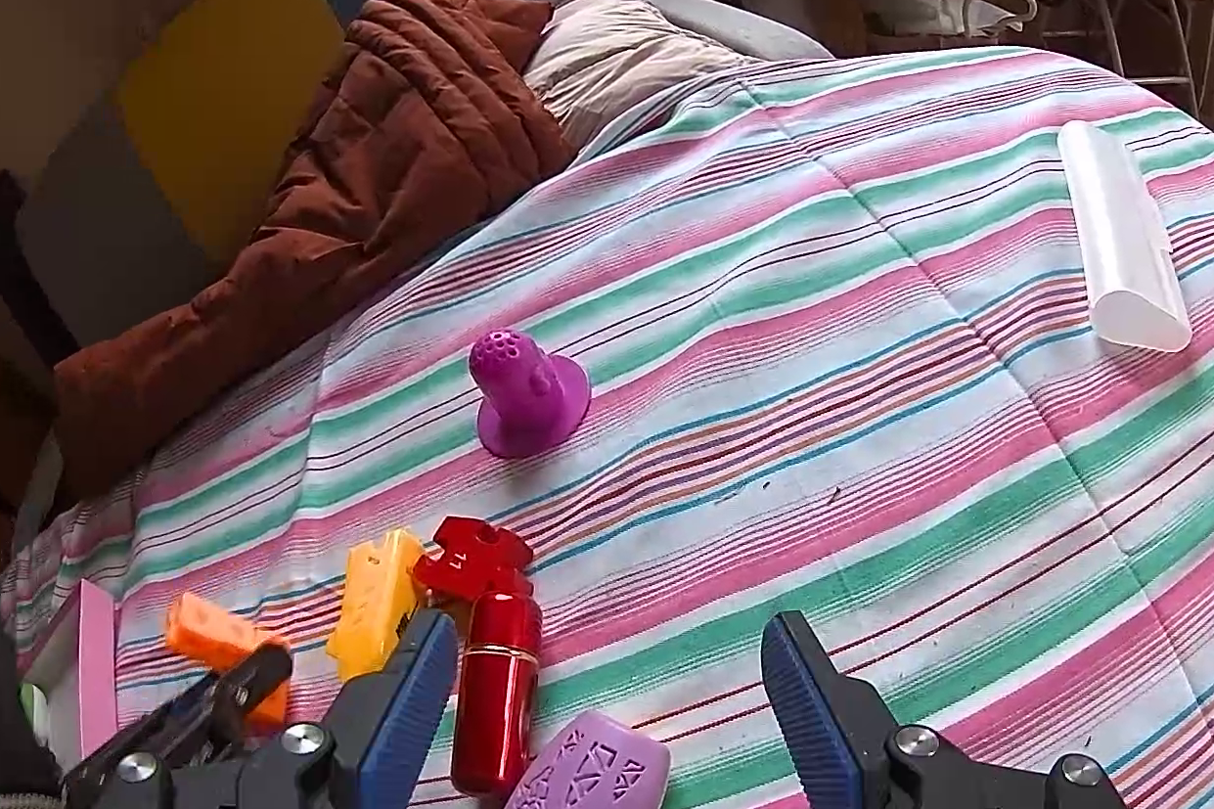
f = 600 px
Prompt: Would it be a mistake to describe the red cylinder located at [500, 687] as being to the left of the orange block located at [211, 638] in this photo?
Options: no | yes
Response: yes

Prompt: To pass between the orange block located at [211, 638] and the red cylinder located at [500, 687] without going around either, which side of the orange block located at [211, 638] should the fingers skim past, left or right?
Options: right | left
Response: right

